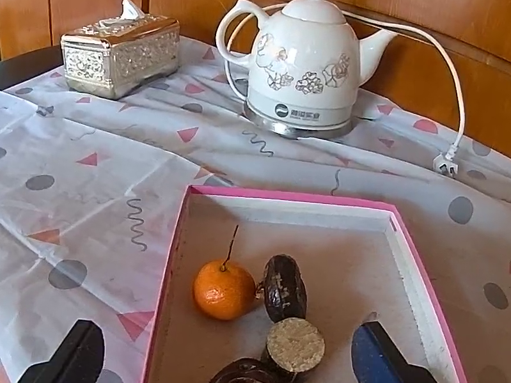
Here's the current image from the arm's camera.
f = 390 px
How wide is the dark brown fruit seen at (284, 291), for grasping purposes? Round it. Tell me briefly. roughly 3 cm
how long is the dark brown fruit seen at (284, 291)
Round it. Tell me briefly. Around 4 cm, longest side.
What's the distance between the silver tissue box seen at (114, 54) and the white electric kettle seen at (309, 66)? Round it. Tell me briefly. I'd say 28 cm.
